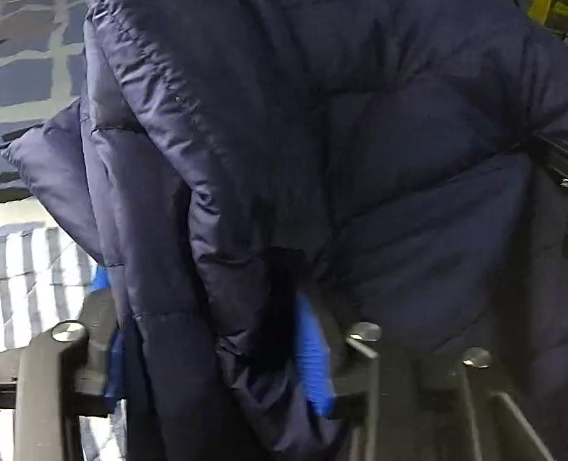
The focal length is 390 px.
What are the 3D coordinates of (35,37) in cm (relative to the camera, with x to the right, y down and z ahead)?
(-36.6, -28.3, 42.6)

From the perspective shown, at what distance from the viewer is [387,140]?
16.4cm

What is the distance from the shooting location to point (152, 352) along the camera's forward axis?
90 mm

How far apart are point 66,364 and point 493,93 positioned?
0.210 m

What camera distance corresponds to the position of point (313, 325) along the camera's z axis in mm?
86

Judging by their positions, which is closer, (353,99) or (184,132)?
(184,132)

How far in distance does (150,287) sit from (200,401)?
0.034 meters

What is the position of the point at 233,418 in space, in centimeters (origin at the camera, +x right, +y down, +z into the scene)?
(-1.2, 5.4, 9.8)

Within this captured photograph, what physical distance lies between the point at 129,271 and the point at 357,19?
0.480 feet

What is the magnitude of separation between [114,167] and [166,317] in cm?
4.2

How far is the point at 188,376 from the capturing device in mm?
93

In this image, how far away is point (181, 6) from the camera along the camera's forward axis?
10.4cm

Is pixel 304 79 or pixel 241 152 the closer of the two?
pixel 241 152

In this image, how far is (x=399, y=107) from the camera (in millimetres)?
165

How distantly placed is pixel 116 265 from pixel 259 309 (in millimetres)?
40

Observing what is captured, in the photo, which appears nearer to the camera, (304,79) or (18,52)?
(304,79)

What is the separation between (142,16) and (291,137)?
0.070 metres

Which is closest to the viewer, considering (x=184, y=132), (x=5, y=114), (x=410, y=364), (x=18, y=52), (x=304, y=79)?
(x=410, y=364)

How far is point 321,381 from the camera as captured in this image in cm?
7.4

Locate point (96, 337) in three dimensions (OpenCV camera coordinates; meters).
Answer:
(-0.041, 0.026, 0.077)

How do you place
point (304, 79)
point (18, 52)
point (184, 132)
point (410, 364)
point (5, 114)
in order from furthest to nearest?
point (18, 52), point (5, 114), point (304, 79), point (184, 132), point (410, 364)

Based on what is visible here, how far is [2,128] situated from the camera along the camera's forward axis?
313 millimetres

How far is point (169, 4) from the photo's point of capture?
0.101 metres
